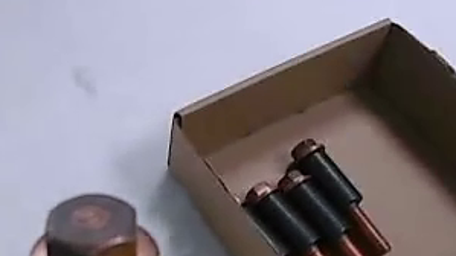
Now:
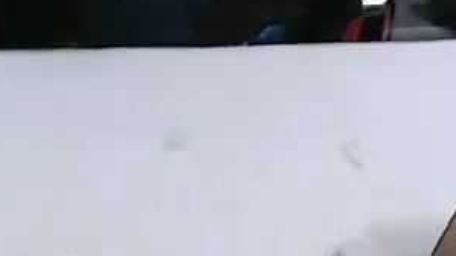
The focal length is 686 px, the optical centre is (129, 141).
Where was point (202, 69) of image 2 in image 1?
out of view
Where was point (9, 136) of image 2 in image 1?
out of view
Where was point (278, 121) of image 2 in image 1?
[9, 61]
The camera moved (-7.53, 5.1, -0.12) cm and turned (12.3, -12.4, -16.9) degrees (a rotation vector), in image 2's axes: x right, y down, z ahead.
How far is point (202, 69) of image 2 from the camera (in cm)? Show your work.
Same point in image 1: out of view, so can't triangulate
Depth ≈ 49.1 cm
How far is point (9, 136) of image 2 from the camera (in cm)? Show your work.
Same point in image 1: out of view, so can't triangulate
Depth ≈ 43.2 cm
